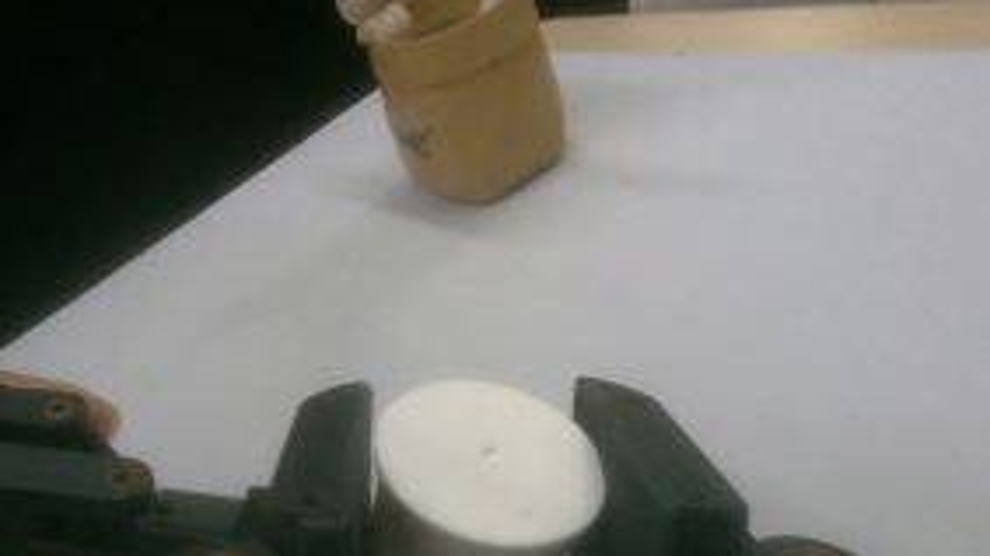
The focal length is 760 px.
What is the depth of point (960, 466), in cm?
17.4
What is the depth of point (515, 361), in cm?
25.7
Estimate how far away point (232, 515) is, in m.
0.124
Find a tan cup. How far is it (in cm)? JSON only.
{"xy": [474, 110], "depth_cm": 31.5}
